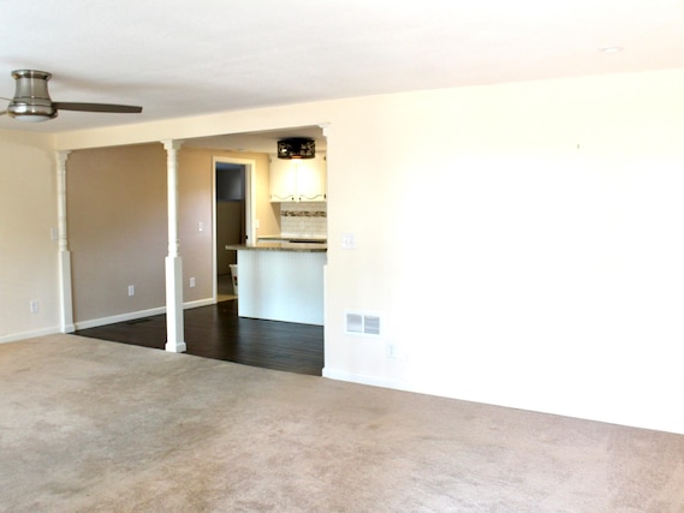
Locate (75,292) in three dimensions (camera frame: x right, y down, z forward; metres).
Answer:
(-3.05, 0.41, 6.60)

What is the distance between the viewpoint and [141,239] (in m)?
7.29

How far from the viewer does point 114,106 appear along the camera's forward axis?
11.7 feet

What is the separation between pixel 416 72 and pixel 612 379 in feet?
7.50

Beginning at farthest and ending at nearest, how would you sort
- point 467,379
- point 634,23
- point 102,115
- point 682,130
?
point 102,115, point 467,379, point 682,130, point 634,23

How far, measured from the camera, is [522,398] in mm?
3965

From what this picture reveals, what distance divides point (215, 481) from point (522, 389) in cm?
215

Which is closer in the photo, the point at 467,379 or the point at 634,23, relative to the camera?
the point at 634,23

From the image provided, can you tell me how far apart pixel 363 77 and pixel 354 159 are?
33.8 inches

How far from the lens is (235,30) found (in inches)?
106

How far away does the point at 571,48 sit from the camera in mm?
3014

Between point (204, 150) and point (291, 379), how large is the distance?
4327 mm

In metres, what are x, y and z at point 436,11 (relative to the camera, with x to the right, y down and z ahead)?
(0.40, -1.03, 2.44)

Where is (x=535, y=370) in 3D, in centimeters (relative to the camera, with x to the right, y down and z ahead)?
(130, 77, 392)

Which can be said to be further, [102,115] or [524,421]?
[102,115]

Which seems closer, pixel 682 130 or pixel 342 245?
pixel 682 130

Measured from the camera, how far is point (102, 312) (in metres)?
6.90

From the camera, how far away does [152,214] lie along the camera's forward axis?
24.3 feet

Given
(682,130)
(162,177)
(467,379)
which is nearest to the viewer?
(682,130)

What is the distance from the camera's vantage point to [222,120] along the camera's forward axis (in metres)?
5.07

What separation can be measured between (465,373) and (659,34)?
242 cm

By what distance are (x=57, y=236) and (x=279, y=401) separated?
3.78 meters

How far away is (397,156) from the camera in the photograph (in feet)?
14.1
